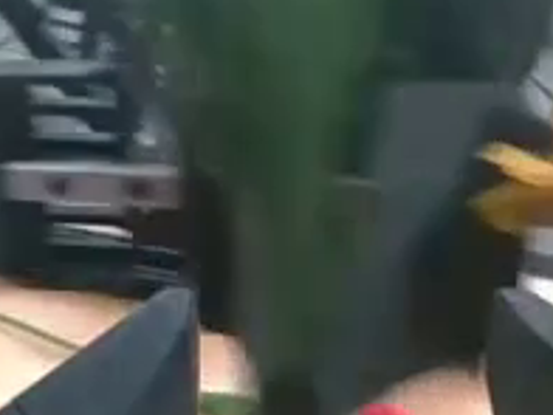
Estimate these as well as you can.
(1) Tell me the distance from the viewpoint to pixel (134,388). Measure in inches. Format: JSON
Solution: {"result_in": 3.1}
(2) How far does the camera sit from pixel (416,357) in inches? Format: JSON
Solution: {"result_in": 6.1}
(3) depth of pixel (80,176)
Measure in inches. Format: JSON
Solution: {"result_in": 8.5}
